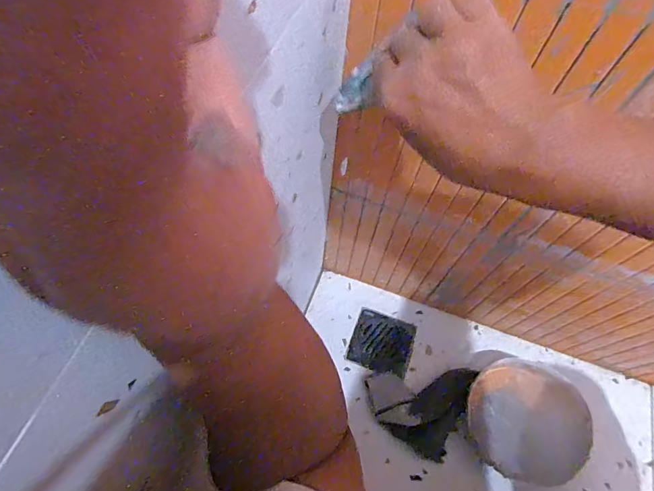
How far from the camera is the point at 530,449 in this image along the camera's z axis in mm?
675

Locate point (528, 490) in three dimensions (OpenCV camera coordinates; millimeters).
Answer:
(335, 406, 651)

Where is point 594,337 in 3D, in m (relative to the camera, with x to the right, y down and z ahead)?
(0.449, 0.155, 0.669)

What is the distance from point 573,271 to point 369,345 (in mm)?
367

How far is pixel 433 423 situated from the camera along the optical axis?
26.61 inches

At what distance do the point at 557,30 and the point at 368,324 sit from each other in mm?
581

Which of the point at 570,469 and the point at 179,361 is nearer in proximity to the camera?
the point at 179,361

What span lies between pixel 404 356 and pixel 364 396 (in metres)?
0.114

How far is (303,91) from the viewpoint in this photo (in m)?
0.281

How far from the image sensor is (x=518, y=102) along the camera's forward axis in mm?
230

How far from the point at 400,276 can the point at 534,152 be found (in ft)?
1.711

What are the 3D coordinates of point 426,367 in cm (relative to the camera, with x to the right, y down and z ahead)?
(18.6, 22.8, 73.4)

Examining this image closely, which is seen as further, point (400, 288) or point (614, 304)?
point (400, 288)

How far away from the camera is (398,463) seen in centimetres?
64.7

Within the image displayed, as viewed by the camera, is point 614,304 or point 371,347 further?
point 371,347

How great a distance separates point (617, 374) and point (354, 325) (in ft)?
1.672

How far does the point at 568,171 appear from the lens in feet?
0.760

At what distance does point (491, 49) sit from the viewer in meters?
0.228

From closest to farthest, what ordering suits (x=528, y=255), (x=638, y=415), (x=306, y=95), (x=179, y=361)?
(x=179, y=361), (x=306, y=95), (x=528, y=255), (x=638, y=415)

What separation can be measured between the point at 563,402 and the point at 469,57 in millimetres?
684

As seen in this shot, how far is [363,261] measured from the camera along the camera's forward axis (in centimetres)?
73.8

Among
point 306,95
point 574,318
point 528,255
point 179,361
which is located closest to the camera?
point 179,361

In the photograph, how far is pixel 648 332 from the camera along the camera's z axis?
1.973 ft
